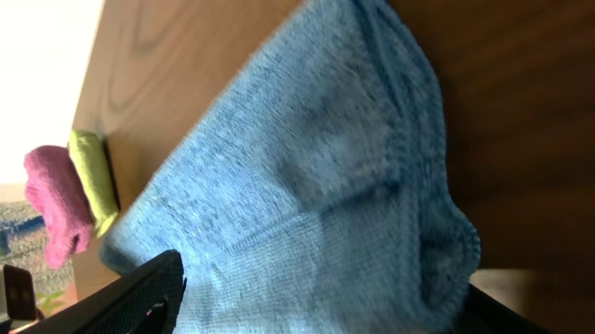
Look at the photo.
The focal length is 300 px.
The photo places the blue cloth at pixel 296,200 at a depth of 4.8 in.
The TCP, moving up or down in the tool frame to center on the blue cloth at pixel 296,200, needs to go 0.3 in up.
